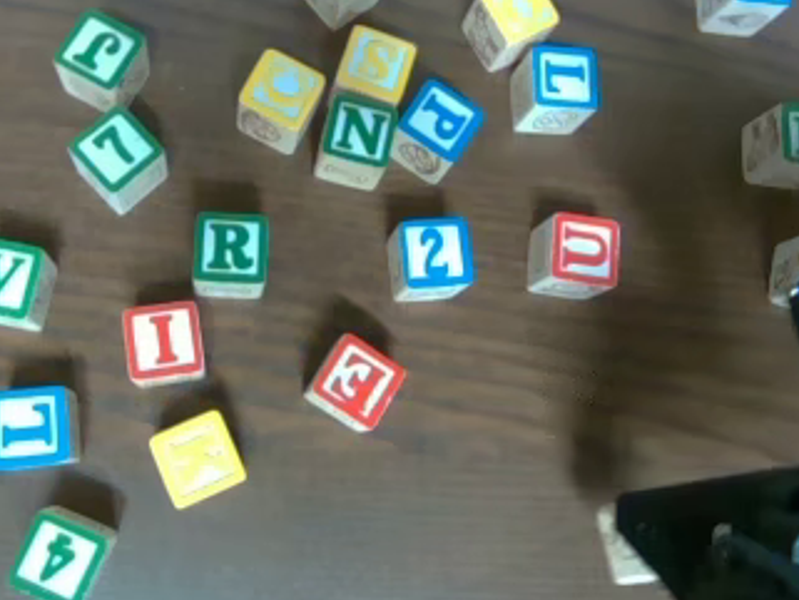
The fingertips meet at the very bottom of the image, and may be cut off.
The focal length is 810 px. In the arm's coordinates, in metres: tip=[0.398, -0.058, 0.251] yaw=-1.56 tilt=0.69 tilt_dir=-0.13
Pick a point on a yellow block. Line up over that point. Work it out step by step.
Yellow block: pixel (190, 446)
Going straight down, the gripper lands at: (224, 511)
Error right in the picture ~ -0.015 m
Error up in the picture ~ 0.026 m
Picture right, in the arm's axes = (cos(yaw), sin(yaw)) = (cos(-1.56), sin(-1.56)) = (0.011, -1.000)
Picture up, in the arm's axes = (-sin(yaw), cos(yaw)) = (1.000, 0.011)
Move = error right * picture right + error up * picture up = -0.015 * (0.011, -1.000) + 0.026 * (1.000, 0.011) = (0.026, 0.015) m
Target = tip + move = (0.398, -0.058) + (0.026, 0.015) = (0.424, -0.043) m
Distance to move = sqrt(0.026**2 + 0.015**2) = 0.030 m
Already lined up (within 0.02 m)? 0.030 >= 0.02, so no
